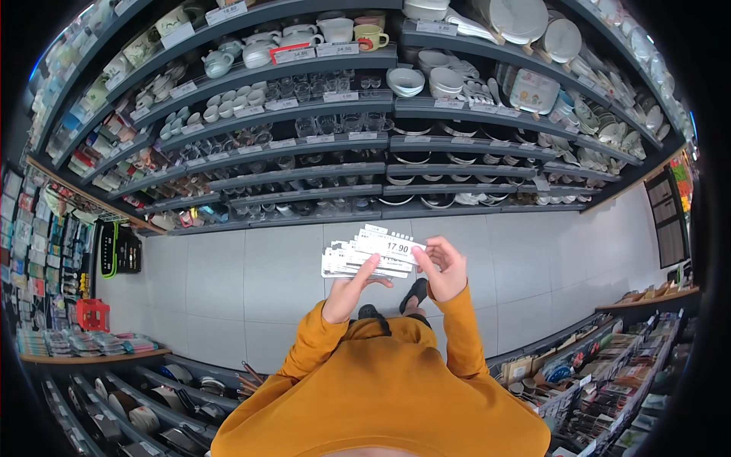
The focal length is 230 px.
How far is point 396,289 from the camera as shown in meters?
1.39

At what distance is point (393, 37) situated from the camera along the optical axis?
16.33 inches

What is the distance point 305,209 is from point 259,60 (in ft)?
3.29

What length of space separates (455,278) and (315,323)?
0.713 ft

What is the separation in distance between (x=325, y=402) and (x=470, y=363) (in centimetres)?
26.8

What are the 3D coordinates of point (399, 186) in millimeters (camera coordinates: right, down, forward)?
(254, -253, 1220)

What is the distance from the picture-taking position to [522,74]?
0.50 meters

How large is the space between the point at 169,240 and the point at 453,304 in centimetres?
225.5

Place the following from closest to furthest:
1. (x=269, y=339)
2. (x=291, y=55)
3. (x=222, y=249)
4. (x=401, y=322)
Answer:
(x=291, y=55), (x=401, y=322), (x=269, y=339), (x=222, y=249)

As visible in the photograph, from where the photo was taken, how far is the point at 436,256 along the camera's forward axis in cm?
35.3

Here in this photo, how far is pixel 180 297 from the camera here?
1571mm

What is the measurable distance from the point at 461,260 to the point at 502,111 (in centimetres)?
66.0

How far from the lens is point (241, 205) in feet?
4.27

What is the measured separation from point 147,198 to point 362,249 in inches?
65.51

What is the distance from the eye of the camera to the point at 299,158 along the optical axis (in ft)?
3.19

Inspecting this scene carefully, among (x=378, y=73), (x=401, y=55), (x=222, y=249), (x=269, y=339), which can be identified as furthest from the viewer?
(x=222, y=249)

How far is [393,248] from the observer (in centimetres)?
32.6

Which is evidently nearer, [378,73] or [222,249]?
[378,73]

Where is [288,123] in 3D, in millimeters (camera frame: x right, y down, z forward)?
(-259, -444, 848)

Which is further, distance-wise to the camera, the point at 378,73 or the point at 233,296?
the point at 233,296

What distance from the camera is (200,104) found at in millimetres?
613

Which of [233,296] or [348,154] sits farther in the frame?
[233,296]

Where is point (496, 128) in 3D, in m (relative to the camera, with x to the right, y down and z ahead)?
(0.703, -0.510, 0.895)
